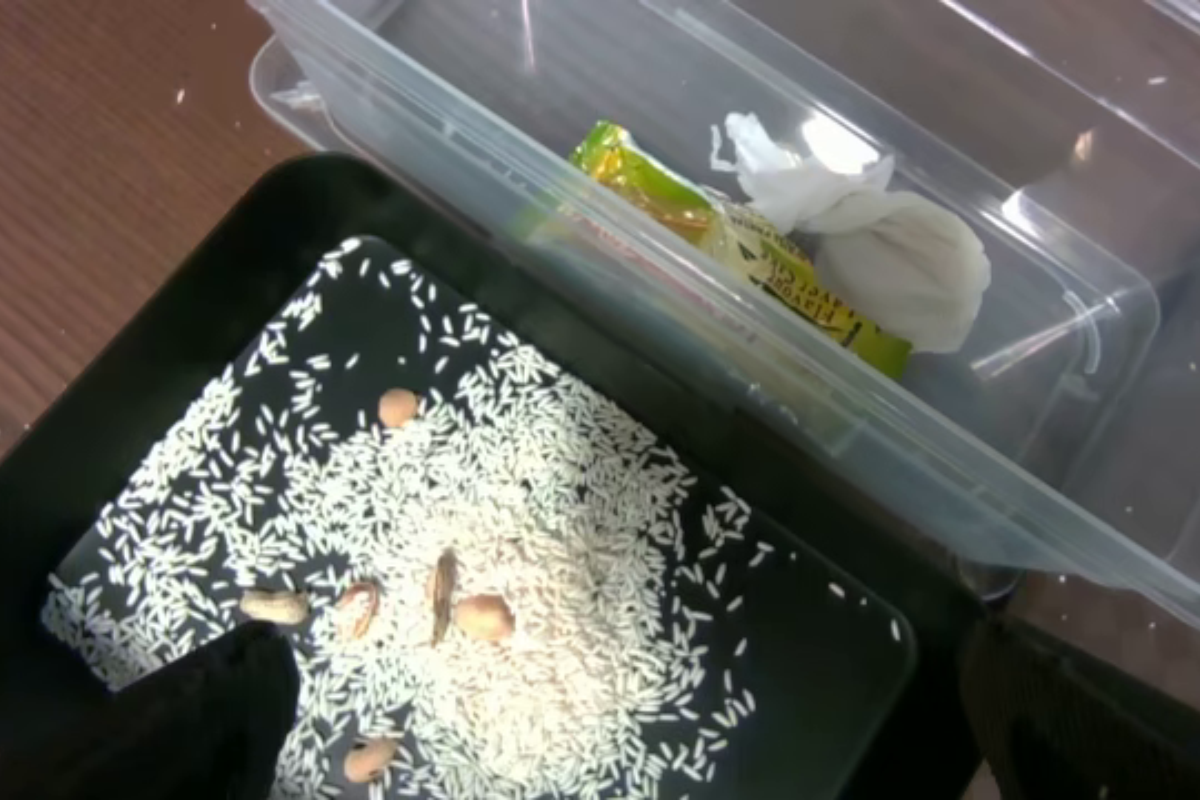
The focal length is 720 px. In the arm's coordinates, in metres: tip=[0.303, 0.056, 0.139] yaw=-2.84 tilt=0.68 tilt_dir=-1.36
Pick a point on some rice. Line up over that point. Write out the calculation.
Rice: pixel (552, 578)
Where the gripper would land: (585, 600)
Offset right in the picture ≈ -0.011 m
Offset up in the picture ≈ 0.006 m
Picture right, in the arm's axes = (cos(yaw), sin(yaw)) = (cos(-2.84), sin(-2.84)) = (-0.955, -0.297)
Picture up, in the arm's axes = (-sin(yaw), cos(yaw)) = (0.297, -0.955)
Move = offset right × picture right + offset up × picture up = -0.011 × (-0.955, -0.297) + 0.006 × (0.297, -0.955) = (0.012, -0.002) m
Goal = tip + move = (0.303, 0.056) + (0.012, -0.002) = (0.315, 0.054) m
Length of the move = √(0.012² + (-0.002)²) = 0.012 m
Lined up already (within 0.02 m)? 0.012 < 0.02, so yes
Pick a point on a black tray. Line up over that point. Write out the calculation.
Black tray: pixel (218, 292)
Where the gripper would land: (585, 600)
Offset right in the picture ≈ -0.121 m
Offset up in the picture ≈ 0.096 m
Picture right, in the arm's axes = (cos(yaw), sin(yaw)) = (cos(-2.84), sin(-2.84)) = (-0.955, -0.297)
Picture up, in the arm's axes = (-sin(yaw), cos(yaw)) = (0.297, -0.955)
Move = offset right × picture right + offset up × picture up = -0.121 × (-0.955, -0.297) + 0.096 × (0.297, -0.955) = (0.144, -0.056) m
Goal = tip + move = (0.303, 0.056) + (0.144, -0.056) = (0.447, 0.000) m
Length of the move = √(0.144² + (-0.056)²) = 0.155 m
Lined up already (within 0.02 m)? 0.155 ≥ 0.02, so no
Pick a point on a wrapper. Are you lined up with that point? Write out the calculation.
Wrapper: pixel (663, 187)
Where the gripper would land: (585, 600)
Offset right in the picture ≈ 0.024 m
Offset up in the picture ≈ 0.137 m
Picture right, in the arm's axes = (cos(yaw), sin(yaw)) = (cos(-2.84), sin(-2.84)) = (-0.955, -0.297)
Picture up, in the arm's axes = (-sin(yaw), cos(yaw)) = (0.297, -0.955)
Move = offset right × picture right + offset up × picture up = 0.024 × (-0.955, -0.297) + 0.137 × (0.297, -0.955) = (0.018, -0.138) m
Goal = tip + move = (0.303, 0.056) + (0.018, -0.138) = (0.321, -0.082) m
Length of the move = √(0.018² + (-0.138)²) = 0.139 m
Lined up (within 0.02 m)? 0.139 ≥ 0.02, so no
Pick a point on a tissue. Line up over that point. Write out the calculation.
Tissue: pixel (885, 234)
Where the gripper would land: (585, 600)
Offset right in the picture ≈ 0.094 m
Offset up in the picture ≈ 0.115 m
Picture right, in the arm's axes = (cos(yaw), sin(yaw)) = (cos(-2.84), sin(-2.84)) = (-0.955, -0.297)
Picture up, in the arm's axes = (-sin(yaw), cos(yaw)) = (0.297, -0.955)
Move = offset right × picture right + offset up × picture up = 0.094 × (-0.955, -0.297) + 0.115 × (0.297, -0.955) = (-0.056, -0.138) m
Goal = tip + move = (0.303, 0.056) + (-0.056, -0.138) = (0.247, -0.082) m
Length of the move = √((-0.056)² + (-0.138)²) = 0.149 m
Lined up already (within 0.02 m)? 0.149 ≥ 0.02, so no
